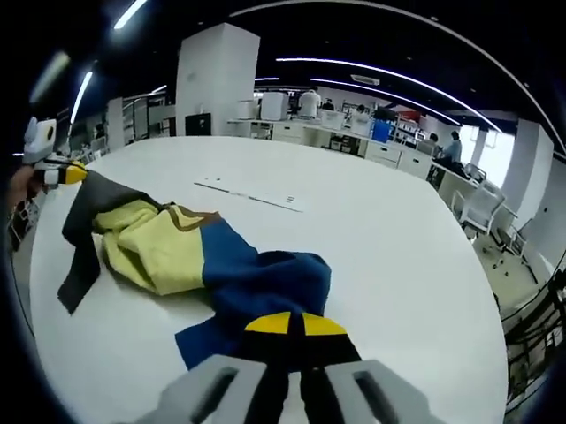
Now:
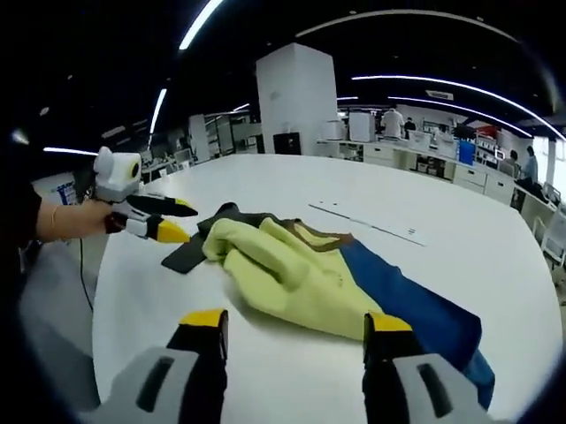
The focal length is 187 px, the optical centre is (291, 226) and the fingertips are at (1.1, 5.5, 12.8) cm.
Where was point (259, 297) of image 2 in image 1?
[122, 265]
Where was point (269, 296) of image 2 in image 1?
[129, 266]
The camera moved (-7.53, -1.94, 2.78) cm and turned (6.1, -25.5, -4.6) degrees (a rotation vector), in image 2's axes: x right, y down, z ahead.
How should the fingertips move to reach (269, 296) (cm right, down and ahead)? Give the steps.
Match in image 1: (129, 266)
Lens distortion: too large to triangulate
Depth by eye ≈ 19.0 cm
Right of the camera ≈ -2.4 cm
Down from the camera ≈ 7.5 cm
From the fingertips = (right, down, depth) - fingertips = (-2.4, 7.5, 19.0) - (1.1, 5.5, 12.8) = (-3.5, 2.0, 6.2) cm
Between the fingers? no
